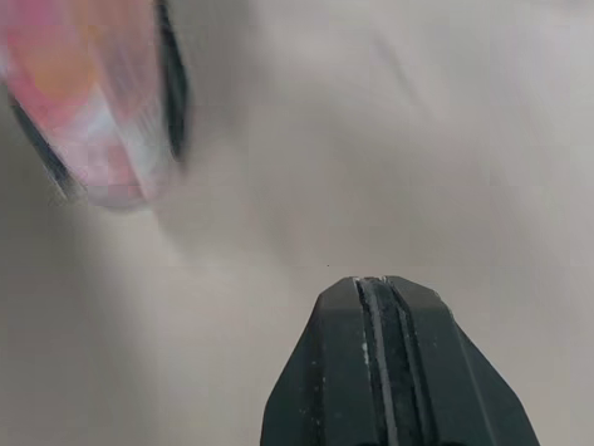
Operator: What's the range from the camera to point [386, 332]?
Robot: 6.9 centimetres
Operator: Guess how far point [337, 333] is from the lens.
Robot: 6.8 centimetres
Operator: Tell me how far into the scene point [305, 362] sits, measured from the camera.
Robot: 7.0 centimetres
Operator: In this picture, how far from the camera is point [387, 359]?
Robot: 6.5 centimetres
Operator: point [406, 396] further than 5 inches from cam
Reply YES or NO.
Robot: NO
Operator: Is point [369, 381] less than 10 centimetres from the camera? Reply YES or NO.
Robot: YES
